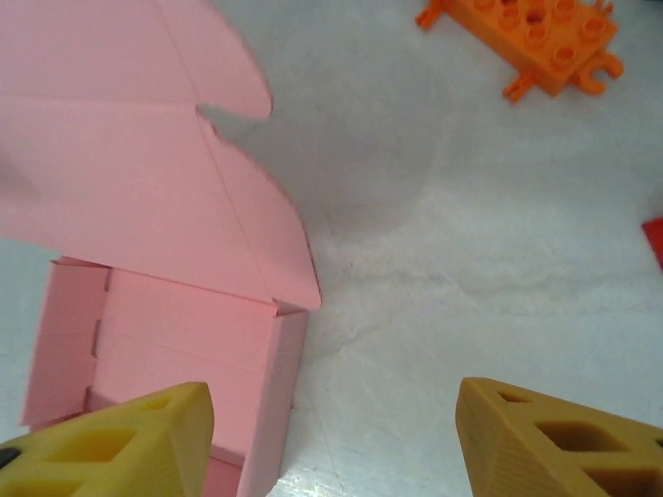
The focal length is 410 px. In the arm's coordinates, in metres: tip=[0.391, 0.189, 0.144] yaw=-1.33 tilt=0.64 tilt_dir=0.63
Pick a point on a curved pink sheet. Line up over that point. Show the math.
Curved pink sheet: at (118, 51)
Going straight down, the gripper lands at: (399, 343)
Error right in the image ≈ -0.058 m
Error up in the image ≈ 0.094 m
Image right, in the arm's axes = (cos(yaw), sin(yaw)) = (cos(-1.33), sin(-1.33)) = (0.238, -0.971)
Image up, in the arm's axes = (-sin(yaw), cos(yaw)) = (0.971, 0.238)
Move = error right · image right + error up · image up = -0.058 · (0.238, -0.971) + 0.094 · (0.971, 0.238) = (0.077, 0.079) m
Target = tip + move = (0.391, 0.189) + (0.077, 0.079) = (0.468, 0.268) m
Length of the move = √(0.077² + 0.079²) = 0.110 m
Lined up to begin with (within 0.02 m)? 0.110 ≥ 0.02, so no
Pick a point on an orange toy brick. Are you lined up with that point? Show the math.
Orange toy brick: at (553, 40)
Going straight down, the gripper lands at: (399, 343)
Error right in the image ≈ 0.080 m
Error up in the image ≈ 0.140 m
Image right, in the arm's axes = (cos(yaw), sin(yaw)) = (cos(-1.33), sin(-1.33)) = (0.238, -0.971)
Image up, in the arm's axes = (-sin(yaw), cos(yaw)) = (0.971, 0.238)
Move = error right · image right + error up · image up = 0.080 · (0.238, -0.971) + 0.140 · (0.971, 0.238) = (0.155, -0.044) m
Target = tip + move = (0.391, 0.189) + (0.155, -0.044) = (0.546, 0.145) m
Length of the move = √(0.155² + (-0.044)²) = 0.161 m
Lined up (within 0.02 m)? 0.161 ≥ 0.02, so no
